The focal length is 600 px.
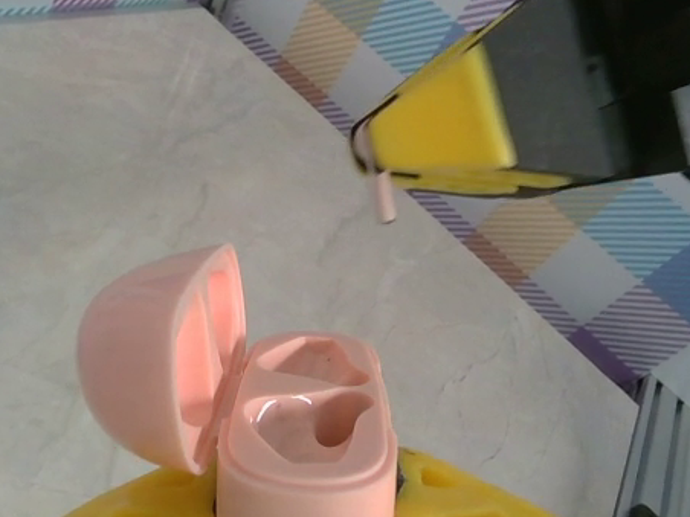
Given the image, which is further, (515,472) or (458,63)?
(515,472)

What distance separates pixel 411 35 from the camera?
0.728 meters

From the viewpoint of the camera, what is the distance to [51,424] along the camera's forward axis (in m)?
0.333

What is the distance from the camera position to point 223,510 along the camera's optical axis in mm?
63

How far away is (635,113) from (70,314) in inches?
13.57

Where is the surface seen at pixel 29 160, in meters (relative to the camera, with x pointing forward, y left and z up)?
(0.452, 0.247, 0.077)

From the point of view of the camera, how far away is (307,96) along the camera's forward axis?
2.710 ft

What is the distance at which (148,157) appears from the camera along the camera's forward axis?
20.71 inches

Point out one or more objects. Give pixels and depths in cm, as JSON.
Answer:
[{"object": "pink charging case", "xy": [304, 516], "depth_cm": 5.8}]

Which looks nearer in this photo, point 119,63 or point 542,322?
point 119,63

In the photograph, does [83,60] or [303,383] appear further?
[83,60]

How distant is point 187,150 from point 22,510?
0.352 metres

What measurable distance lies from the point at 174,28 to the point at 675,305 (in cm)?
65.5

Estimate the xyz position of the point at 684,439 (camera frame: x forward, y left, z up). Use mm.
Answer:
(670, -368, -198)

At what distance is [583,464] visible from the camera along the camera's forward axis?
1.827 feet

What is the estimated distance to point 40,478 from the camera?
312 millimetres

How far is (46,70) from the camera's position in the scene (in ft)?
1.744

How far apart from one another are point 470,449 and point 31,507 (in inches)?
13.07
